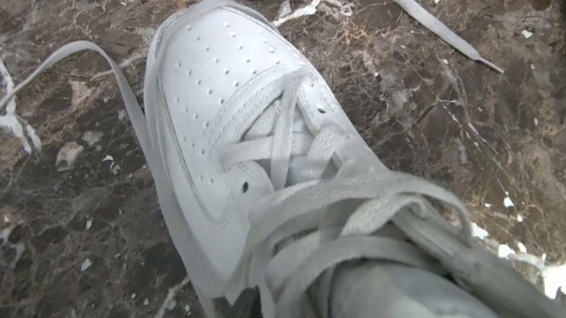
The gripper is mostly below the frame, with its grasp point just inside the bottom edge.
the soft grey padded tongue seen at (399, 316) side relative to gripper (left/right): Right
